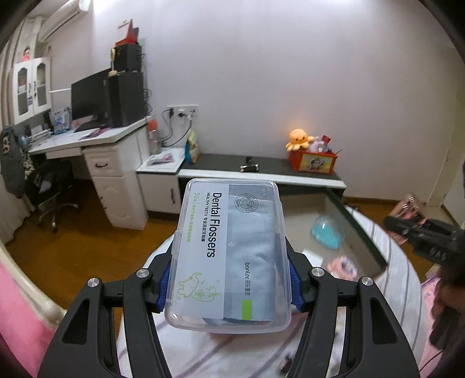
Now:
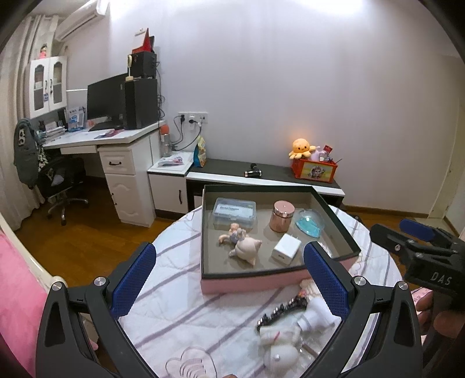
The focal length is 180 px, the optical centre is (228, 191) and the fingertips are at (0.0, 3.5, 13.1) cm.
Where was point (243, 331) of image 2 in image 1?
[265, 374]
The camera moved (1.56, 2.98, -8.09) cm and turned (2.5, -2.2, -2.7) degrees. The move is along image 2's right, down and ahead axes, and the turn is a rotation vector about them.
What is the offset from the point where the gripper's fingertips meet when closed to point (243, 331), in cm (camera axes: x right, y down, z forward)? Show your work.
Match in image 1: (265, 374)
Lens distortion: too large to triangulate
Depth: about 19.0 cm
Right of the camera: about 2.2 cm
Down from the camera: about 19.2 cm
From the fingertips = (right, down, depth) - fingertips = (2.2, 19.2, 19.0) - (0.0, 3.5, 13.1) = (2.2, 15.7, 5.9) cm
Would closing now pinch that exact spot? no
